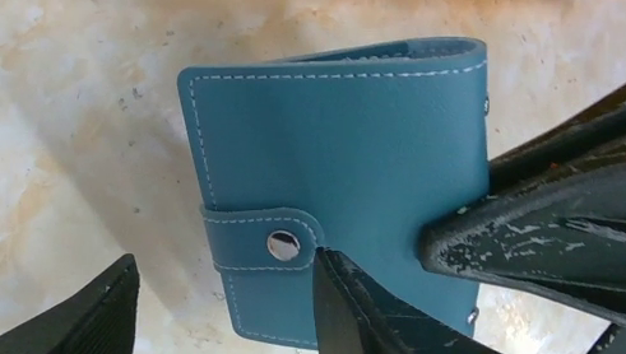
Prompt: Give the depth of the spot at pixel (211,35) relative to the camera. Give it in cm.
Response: 22.3cm, roughly.

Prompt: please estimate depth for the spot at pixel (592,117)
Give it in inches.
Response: 5.9in from the camera.

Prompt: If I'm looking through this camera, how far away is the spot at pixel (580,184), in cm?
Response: 13.9cm or so.

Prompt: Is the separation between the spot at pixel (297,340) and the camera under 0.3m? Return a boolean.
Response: true

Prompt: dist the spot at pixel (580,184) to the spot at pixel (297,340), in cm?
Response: Somewhere around 9.8cm.

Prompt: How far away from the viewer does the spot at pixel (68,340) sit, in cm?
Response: The spot at pixel (68,340) sits about 8.1cm away.

